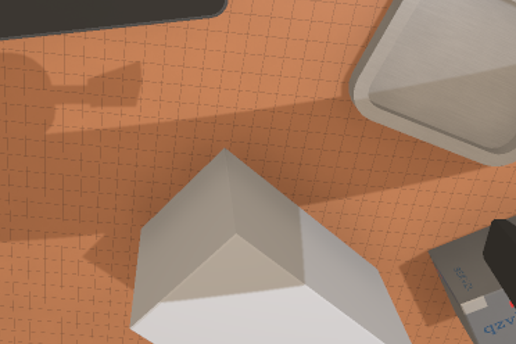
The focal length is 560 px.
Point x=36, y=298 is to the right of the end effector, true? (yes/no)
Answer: no
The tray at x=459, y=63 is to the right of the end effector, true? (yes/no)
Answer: yes
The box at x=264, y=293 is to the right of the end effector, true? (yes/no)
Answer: yes
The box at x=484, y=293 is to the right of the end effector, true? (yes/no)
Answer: yes
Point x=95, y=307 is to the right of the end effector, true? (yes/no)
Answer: no
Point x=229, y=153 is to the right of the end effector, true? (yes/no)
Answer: yes
